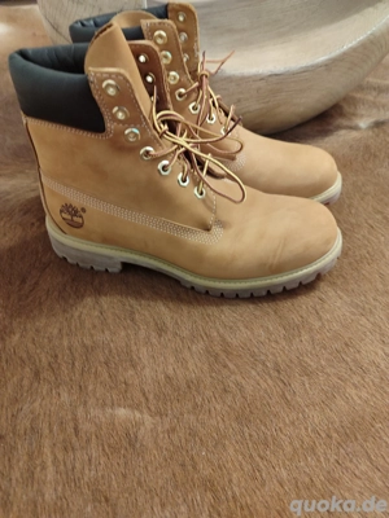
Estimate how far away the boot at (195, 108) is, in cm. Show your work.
Edges: (107, 13), (334, 199)
Actual size ≈ 33.1 cm
Size in pixels = √((334 - 107)² + (199 - 13)²) = 293 px
Focal length ≈ 370 px
Distance = focal length · actual size / size in pixels = 370 · 33.1 / 293 = 41.8 cm
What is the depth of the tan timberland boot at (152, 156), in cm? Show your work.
Edges: (12, 52), (272, 293)
Actual size ≈ 30.7 cm
Size in pixels = √((272 - 12)² + (293 - 52)²) = 355 px
Distance = focal length · actual size / size in pixels = 370 · 30.7 / 355 = 32.0 cm
